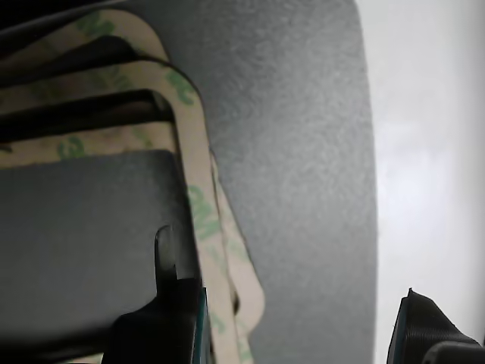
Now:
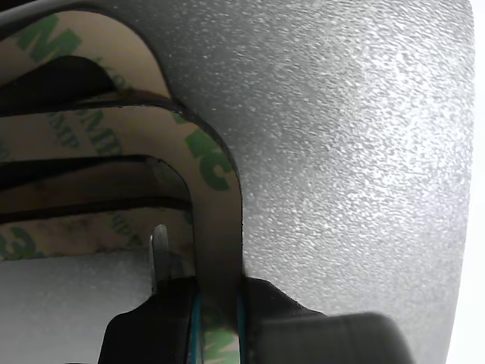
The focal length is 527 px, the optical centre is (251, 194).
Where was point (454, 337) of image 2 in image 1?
[377, 258]
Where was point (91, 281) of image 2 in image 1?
[112, 193]
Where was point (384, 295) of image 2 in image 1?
[316, 213]
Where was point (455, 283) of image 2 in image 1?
[371, 209]
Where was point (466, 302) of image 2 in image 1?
[383, 228]
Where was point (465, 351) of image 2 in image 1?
[390, 274]
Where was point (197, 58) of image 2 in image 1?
[191, 45]
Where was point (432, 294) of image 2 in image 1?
[353, 217]
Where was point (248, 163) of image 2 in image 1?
[220, 111]
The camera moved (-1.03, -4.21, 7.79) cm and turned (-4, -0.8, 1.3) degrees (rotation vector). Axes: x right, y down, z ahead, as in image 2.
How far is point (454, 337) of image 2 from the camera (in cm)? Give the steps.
Same point in image 1: (377, 258)
Lens distortion: too large to triangulate
Depth by eye ~ 18.0 cm
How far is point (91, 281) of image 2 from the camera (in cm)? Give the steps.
Same point in image 1: (112, 193)
Lens distortion: too large to triangulate
Depth by eye ~ 15.4 cm
